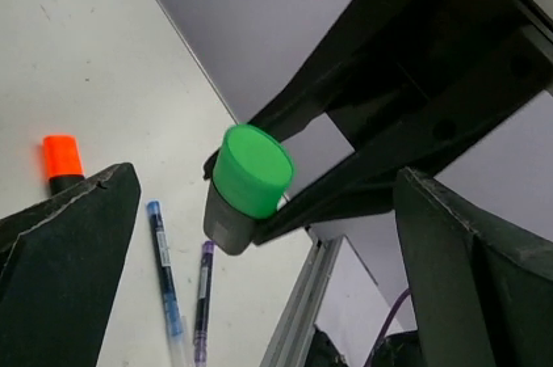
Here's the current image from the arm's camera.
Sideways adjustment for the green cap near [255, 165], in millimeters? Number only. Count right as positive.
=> -3
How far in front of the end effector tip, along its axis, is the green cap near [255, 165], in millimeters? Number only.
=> 8
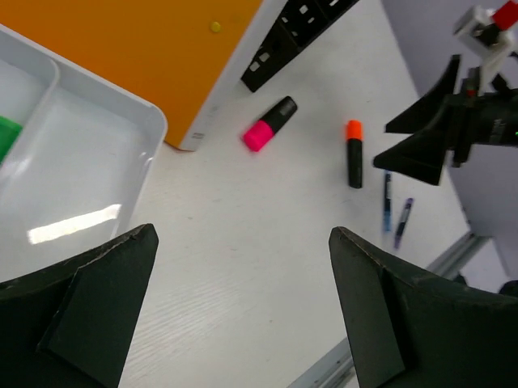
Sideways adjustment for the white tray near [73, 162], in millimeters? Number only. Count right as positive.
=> -145
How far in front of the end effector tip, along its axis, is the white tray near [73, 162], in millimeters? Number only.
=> 106
